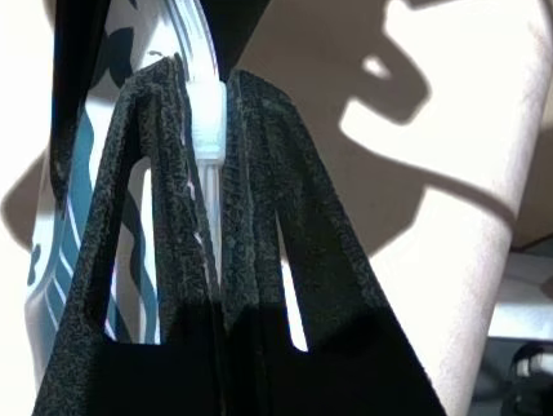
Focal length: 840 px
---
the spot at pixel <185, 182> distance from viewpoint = 10.0 cm
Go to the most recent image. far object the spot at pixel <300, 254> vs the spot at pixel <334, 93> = The spot at pixel <334, 93>
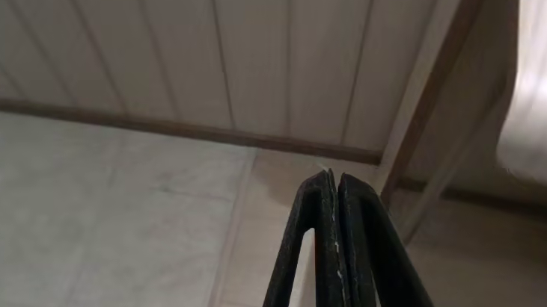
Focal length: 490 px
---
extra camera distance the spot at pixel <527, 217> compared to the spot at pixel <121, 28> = 16.9 cm
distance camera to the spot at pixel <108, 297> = 119.2 cm
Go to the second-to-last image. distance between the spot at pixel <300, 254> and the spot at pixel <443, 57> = 21.5 cm
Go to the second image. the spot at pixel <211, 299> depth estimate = 116.5 cm
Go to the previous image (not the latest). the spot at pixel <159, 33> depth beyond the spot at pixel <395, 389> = 3.7 cm
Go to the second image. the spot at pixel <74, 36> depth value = 112.2 cm
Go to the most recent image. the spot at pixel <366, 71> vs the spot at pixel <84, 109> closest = The spot at pixel <366, 71>
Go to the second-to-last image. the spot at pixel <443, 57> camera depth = 29.7 cm
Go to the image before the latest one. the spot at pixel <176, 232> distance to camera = 9.6 cm
